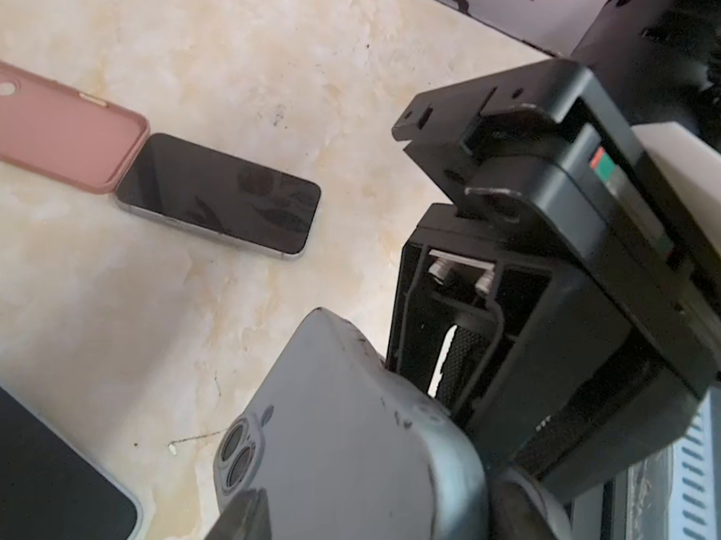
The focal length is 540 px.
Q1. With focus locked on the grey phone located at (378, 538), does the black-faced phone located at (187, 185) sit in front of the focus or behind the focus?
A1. Behind the focus.

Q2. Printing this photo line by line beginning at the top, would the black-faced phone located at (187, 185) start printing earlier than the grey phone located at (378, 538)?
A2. Yes.

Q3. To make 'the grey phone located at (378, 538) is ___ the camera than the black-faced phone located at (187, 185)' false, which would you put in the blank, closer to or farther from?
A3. Farther from.

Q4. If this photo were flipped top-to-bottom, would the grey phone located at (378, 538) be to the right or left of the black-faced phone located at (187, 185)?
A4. Right.

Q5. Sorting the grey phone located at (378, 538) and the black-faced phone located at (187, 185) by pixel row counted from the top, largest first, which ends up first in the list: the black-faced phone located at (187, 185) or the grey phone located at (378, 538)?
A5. The grey phone.

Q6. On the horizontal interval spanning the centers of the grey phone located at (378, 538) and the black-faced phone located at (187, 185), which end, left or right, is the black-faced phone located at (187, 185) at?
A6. Left.

